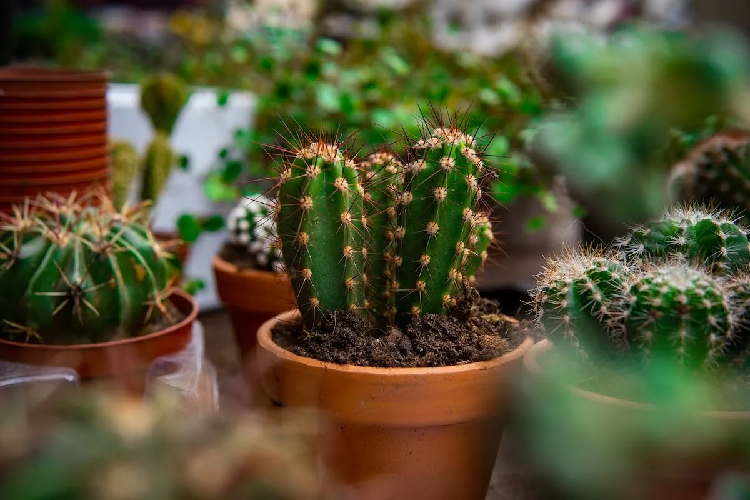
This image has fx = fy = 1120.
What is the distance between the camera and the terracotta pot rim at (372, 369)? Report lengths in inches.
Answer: Around 16.2 inches.
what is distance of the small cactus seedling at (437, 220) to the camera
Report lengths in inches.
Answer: Around 16.9 inches.
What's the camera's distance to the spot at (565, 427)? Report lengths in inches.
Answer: Around 9.2 inches.
